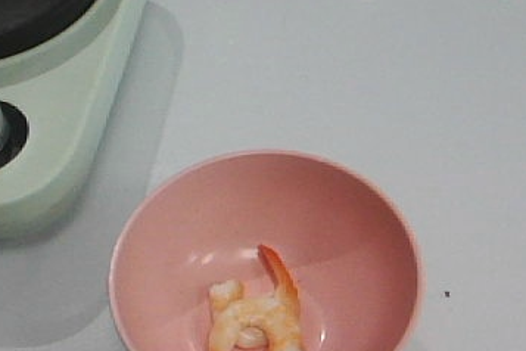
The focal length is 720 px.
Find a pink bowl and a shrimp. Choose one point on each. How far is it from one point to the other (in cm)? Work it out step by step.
Pink bowl: pixel (192, 238), depth ~ 35.6 cm
Shrimp: pixel (273, 313), depth ~ 34.6 cm
Difference across the image ~ 5.4 cm
Depth difference = 35.6 - 34.6 = 1.0 cm
Distance = sqrt(difference across the image**2 + depth difference**2) = sqrt(5.4**2 + 1.0**2) = 5.5 cm
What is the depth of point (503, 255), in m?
0.384
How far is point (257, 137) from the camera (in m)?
0.434
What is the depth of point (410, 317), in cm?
30.1
